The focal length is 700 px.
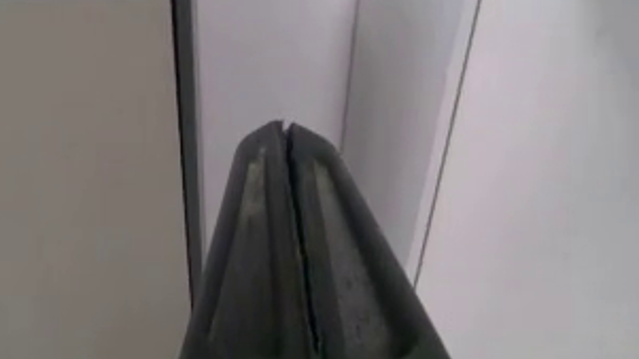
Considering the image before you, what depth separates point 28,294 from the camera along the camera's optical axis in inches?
20.36

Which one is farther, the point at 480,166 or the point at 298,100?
the point at 298,100

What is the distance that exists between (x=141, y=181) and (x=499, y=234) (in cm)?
27.1

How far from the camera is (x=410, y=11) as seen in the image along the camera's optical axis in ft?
1.694

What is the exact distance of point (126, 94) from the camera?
1.393 feet

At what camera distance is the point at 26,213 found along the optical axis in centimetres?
46.9

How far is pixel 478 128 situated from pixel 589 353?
289 millimetres

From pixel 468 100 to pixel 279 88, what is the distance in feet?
1.010

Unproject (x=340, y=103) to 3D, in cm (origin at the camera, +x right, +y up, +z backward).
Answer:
(2.0, 8.2, -75.5)

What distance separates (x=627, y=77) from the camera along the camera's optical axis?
46.9 centimetres

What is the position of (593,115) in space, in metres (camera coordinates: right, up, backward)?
(0.179, 0.042, -0.485)

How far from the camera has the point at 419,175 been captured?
0.515 meters

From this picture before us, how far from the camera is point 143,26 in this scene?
1.309ft

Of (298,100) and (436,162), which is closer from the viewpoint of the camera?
(436,162)

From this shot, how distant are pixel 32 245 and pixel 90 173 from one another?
82 mm

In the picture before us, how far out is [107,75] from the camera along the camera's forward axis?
1.358ft

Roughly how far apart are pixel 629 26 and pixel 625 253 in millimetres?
204

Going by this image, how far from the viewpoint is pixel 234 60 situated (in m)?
0.707

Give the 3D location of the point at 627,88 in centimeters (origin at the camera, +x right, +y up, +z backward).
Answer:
(19.6, 5.9, -47.5)

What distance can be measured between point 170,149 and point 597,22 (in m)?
0.277
